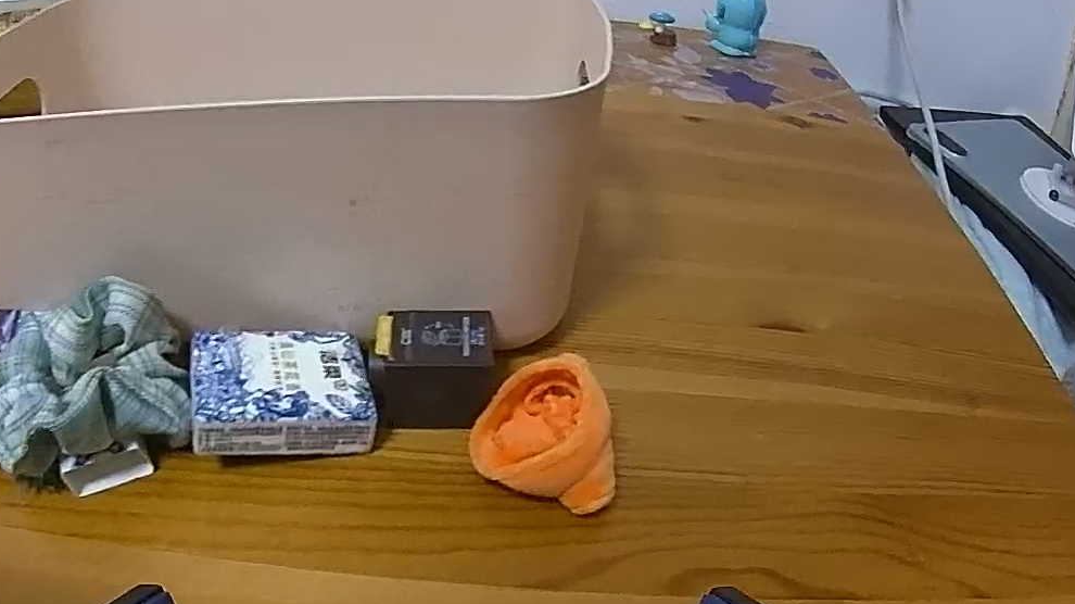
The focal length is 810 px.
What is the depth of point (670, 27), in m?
0.636
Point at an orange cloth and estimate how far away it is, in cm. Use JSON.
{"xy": [540, 440], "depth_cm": 28.1}
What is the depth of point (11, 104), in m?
0.370
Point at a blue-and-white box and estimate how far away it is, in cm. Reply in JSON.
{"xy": [268, 391], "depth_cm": 27.6}
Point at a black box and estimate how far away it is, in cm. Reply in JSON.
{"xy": [431, 366], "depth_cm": 28.3}
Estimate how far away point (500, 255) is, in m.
0.291
